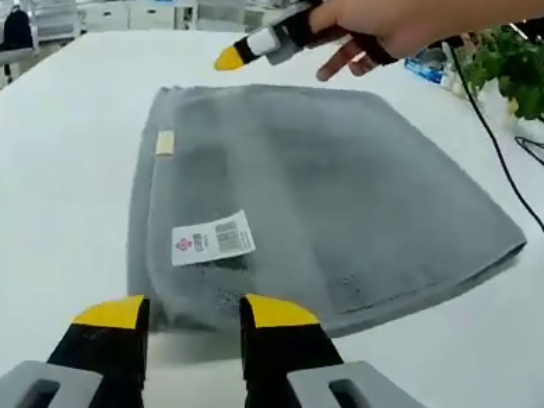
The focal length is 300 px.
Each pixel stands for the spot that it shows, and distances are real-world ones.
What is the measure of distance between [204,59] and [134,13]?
2.12 metres

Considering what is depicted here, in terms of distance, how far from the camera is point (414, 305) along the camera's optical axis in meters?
0.17

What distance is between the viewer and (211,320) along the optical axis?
14.6cm

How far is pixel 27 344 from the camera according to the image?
10.1cm

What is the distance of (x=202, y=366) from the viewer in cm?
12.5

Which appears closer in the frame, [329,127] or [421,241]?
[421,241]

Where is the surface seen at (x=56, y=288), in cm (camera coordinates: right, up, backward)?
(-11.7, -5.3, -13.1)

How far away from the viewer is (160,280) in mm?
157

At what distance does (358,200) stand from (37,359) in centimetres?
25.4

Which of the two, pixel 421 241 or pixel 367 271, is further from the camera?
pixel 421 241

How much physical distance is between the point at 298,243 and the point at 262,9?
8.928 feet

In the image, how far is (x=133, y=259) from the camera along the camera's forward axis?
6.40 inches

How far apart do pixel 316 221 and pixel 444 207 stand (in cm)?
15.1

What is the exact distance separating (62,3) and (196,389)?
282.7cm

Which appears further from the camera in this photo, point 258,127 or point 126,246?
point 258,127

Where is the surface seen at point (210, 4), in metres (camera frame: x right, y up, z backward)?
(-0.460, 1.705, -2.099)

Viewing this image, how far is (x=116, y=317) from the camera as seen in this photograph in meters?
0.09

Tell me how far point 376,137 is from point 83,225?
34.2cm

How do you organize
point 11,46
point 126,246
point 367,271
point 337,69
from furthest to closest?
1. point 11,46
2. point 337,69
3. point 367,271
4. point 126,246

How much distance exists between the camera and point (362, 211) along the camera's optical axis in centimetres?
24.0

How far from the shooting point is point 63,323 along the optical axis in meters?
0.12

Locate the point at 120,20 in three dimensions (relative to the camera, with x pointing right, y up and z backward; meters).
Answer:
(-1.215, 1.542, -1.902)

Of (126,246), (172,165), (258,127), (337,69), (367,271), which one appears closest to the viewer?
(126,246)
